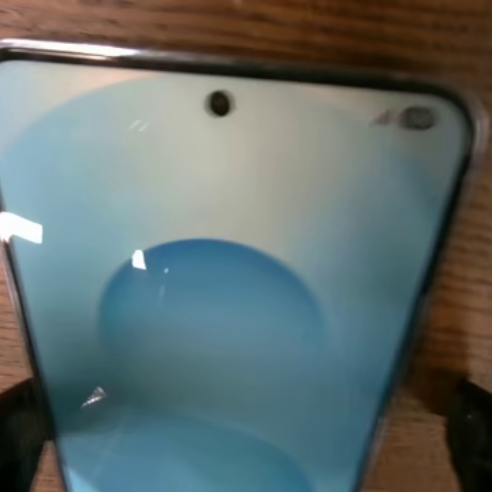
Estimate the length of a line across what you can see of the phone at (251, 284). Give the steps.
Actual size ≈ 7.9 cm
Edges: (3, 260), (424, 301)
Size in the image = √((424 - 3)² + (301 - 260)²) = 423 px
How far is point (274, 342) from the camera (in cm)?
8.4
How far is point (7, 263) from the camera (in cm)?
8.3
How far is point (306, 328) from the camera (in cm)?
8.3
